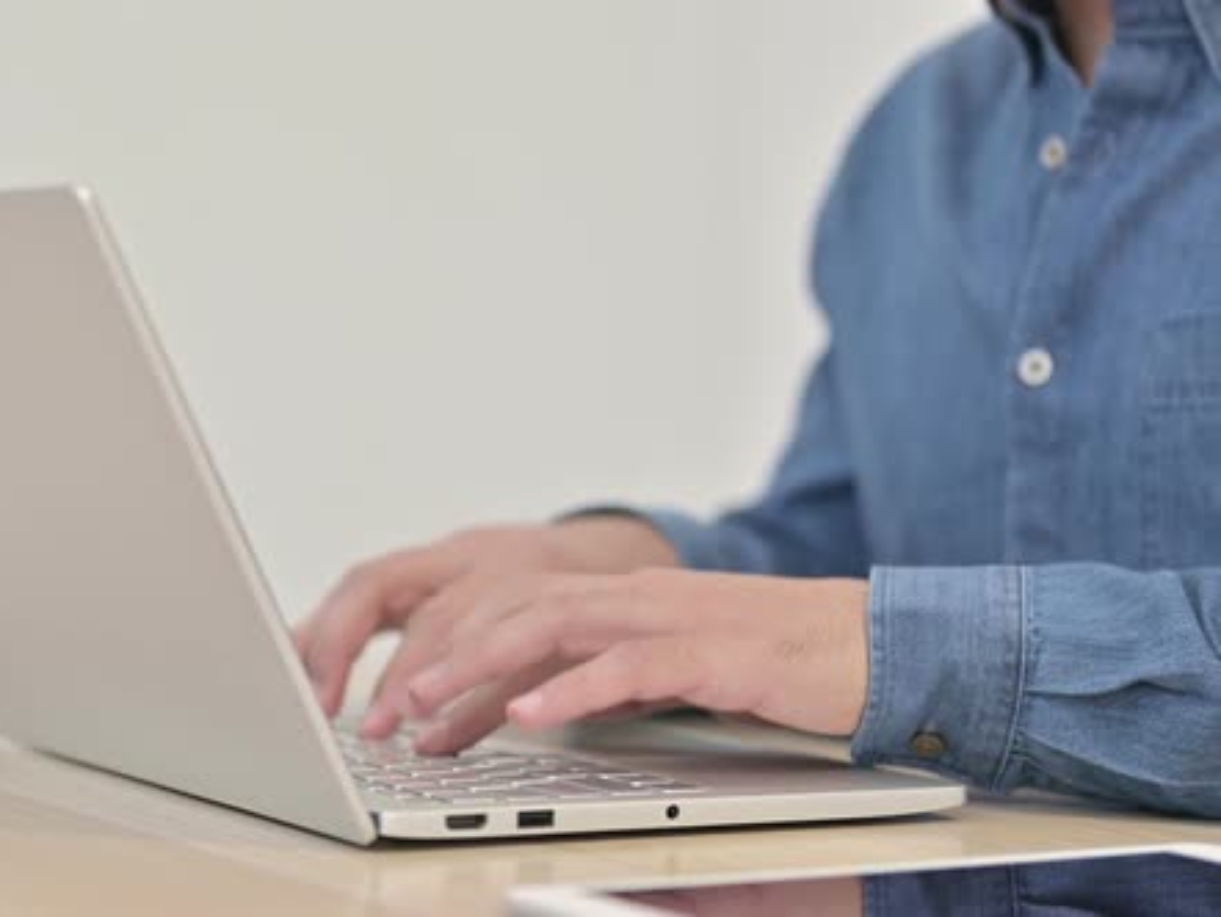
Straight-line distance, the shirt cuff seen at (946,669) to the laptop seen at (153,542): 0.3 meters.
